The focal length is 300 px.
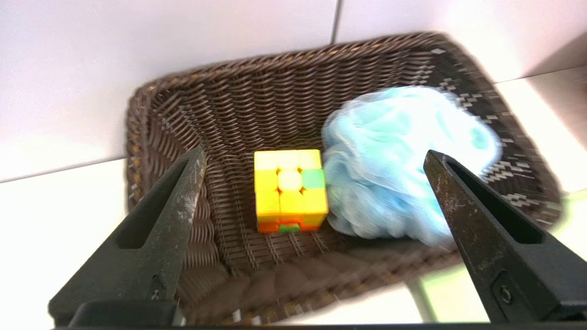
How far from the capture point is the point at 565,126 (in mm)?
367

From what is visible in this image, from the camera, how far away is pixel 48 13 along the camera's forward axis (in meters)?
0.19

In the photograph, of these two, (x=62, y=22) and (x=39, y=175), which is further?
(x=39, y=175)

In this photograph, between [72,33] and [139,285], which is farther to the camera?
[72,33]

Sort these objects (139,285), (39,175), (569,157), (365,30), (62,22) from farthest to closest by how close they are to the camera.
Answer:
(569,157)
(39,175)
(365,30)
(62,22)
(139,285)

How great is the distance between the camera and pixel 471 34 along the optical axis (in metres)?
0.30

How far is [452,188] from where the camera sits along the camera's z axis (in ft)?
0.33

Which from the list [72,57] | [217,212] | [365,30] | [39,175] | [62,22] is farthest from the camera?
[39,175]

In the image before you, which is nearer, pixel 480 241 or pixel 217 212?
pixel 480 241

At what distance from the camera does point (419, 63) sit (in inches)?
11.30

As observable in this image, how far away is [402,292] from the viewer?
270mm

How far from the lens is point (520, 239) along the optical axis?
0.266 ft

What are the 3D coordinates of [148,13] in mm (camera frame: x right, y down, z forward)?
(-101, -107, 204)

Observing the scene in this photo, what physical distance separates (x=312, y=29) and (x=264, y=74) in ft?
0.18

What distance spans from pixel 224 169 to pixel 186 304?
0.508ft

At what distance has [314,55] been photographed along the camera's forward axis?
26.1cm

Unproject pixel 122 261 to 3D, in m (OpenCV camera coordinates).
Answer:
(-0.040, 0.022, 0.069)

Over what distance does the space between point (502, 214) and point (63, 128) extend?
336mm

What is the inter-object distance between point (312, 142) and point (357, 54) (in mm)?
105

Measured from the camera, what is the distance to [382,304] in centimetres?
26.5

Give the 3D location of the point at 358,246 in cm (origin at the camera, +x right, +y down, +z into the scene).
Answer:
(5.9, 7.0, 26.2)

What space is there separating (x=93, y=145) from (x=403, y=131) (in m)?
0.30

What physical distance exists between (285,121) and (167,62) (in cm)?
12.2
